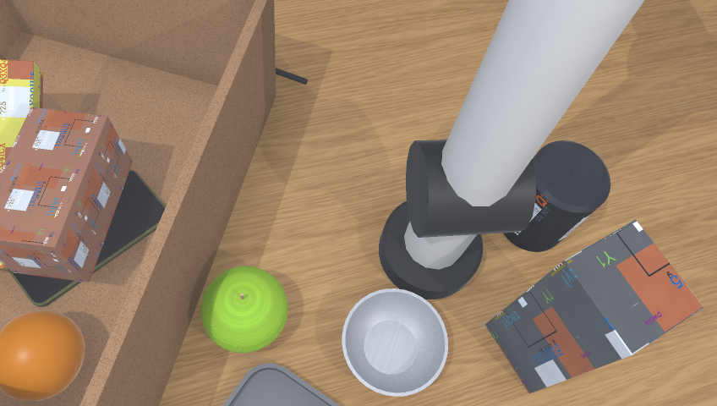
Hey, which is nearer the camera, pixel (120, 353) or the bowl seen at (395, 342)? pixel (120, 353)
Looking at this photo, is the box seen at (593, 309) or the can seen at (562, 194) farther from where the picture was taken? the can
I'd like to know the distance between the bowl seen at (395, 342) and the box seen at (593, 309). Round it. 21 centimeters
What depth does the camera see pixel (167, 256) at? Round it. 44 centimeters
